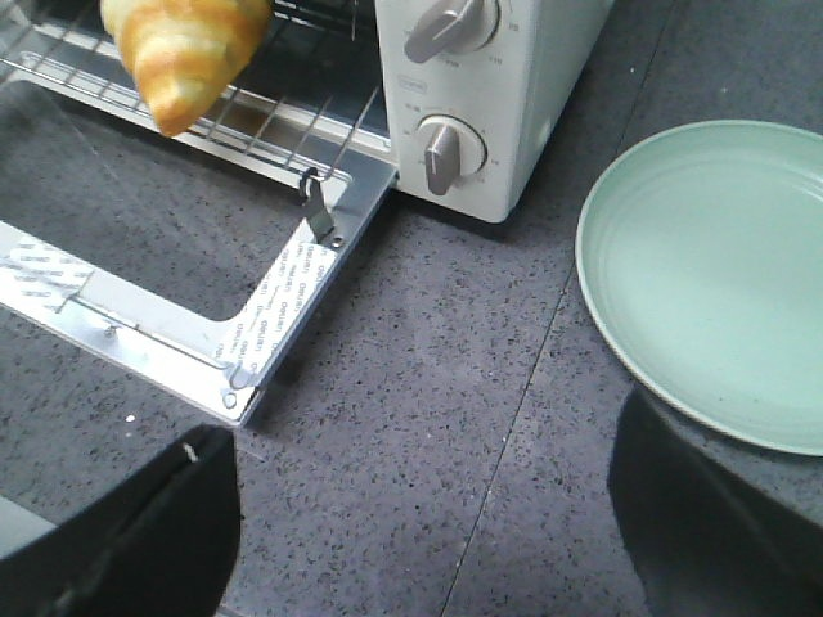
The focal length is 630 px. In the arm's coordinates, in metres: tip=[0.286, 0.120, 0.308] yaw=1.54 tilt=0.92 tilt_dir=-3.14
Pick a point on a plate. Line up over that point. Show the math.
Plate: pixel (701, 225)
Where the gripper would land: (443, 599)
Offset right in the image ~ 0.154 m
Offset up in the image ~ 0.190 m
Image right, in the arm's axes = (cos(yaw), sin(yaw)) = (cos(1.54), sin(1.54)) = (0.031, 1.000)
Image up, in the arm's axes = (-sin(yaw), cos(yaw)) = (-1.000, 0.031)
Move = offset right * image right + offset up * image up = 0.154 * (0.031, 1.000) + 0.190 * (-1.000, 0.031) = (-0.185, 0.160) m
Goal = tip + move = (0.286, 0.120) + (-0.185, 0.160) = (0.101, 0.280) m
Distance to move = sqrt((-0.185)**2 + 0.160**2) = 0.245 m
Lined up to begin with (within 0.02 m)? 0.245 >= 0.02, so no
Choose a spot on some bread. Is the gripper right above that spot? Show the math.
Bread: pixel (184, 48)
Where the gripper would land: (443, 599)
Offset right in the image ~ -0.111 m
Offset up in the image ~ 0.224 m
Image right, in the arm's axes = (cos(yaw), sin(yaw)) = (cos(1.54), sin(1.54)) = (0.031, 1.000)
Image up, in the arm's axes = (-sin(yaw), cos(yaw)) = (-1.000, 0.031)
Move = offset right * image right + offset up * image up = -0.111 * (0.031, 1.000) + 0.224 * (-1.000, 0.031) = (-0.227, -0.104) m
Goal = tip + move = (0.286, 0.120) + (-0.227, -0.104) = (0.059, 0.016) m
Distance to move = sqrt((-0.227)**2 + (-0.104)**2) = 0.250 m
Lined up (within 0.02 m)? 0.250 >= 0.02, so no
